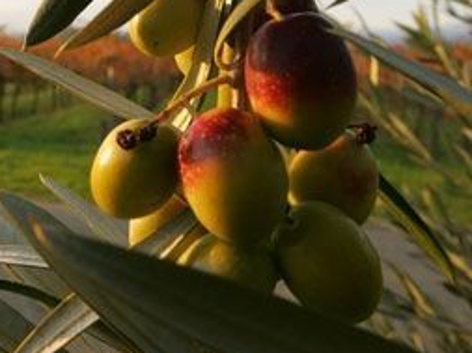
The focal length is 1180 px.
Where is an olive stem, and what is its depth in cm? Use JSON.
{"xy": [193, 96], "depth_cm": 19.5}
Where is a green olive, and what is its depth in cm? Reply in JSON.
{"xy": [329, 262], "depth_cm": 18.8}
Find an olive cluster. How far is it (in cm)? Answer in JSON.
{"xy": [282, 73], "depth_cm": 18.0}
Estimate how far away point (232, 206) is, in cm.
18.3
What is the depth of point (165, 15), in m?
0.217
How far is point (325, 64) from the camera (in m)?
0.182
